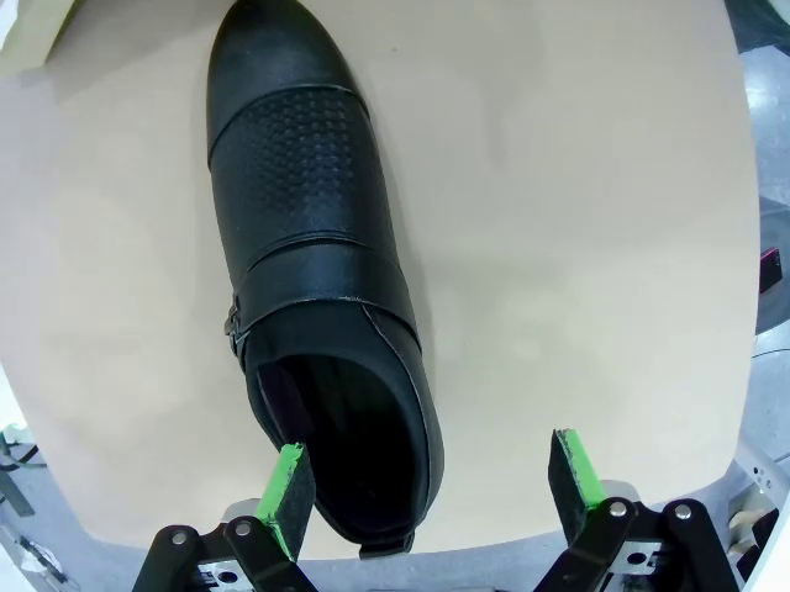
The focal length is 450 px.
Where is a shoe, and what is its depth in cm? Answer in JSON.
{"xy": [322, 327], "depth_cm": 14.5}
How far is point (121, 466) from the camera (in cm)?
29.9
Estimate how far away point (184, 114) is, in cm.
22.0
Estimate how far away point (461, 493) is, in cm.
28.3
